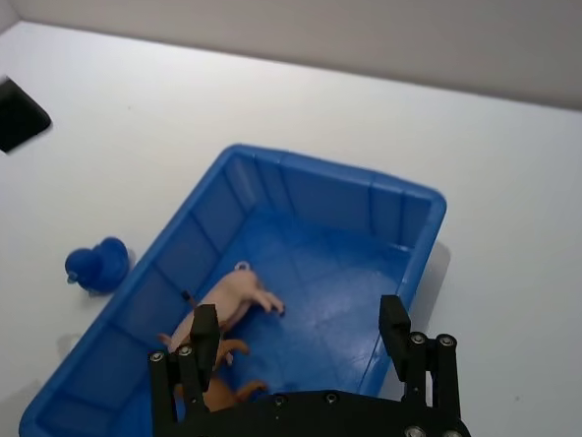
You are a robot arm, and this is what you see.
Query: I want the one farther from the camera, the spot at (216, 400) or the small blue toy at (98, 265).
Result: the small blue toy at (98, 265)
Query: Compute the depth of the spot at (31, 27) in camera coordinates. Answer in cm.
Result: 71 centimeters
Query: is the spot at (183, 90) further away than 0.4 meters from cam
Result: yes
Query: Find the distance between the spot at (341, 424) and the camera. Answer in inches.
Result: 4 inches
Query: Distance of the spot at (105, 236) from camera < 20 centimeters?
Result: no
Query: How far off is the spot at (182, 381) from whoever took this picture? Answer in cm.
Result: 14 centimeters
